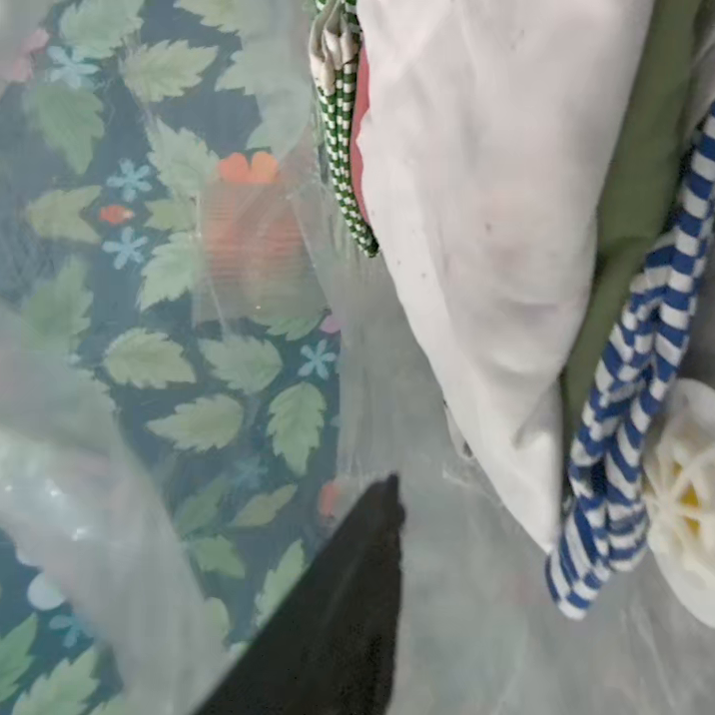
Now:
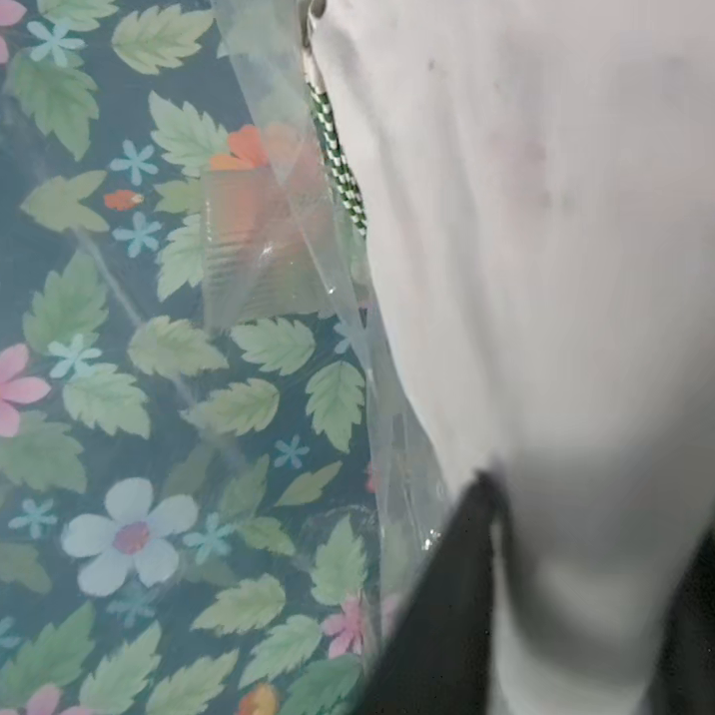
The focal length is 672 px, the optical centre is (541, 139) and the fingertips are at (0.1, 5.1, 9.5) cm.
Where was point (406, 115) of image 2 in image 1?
[425, 35]
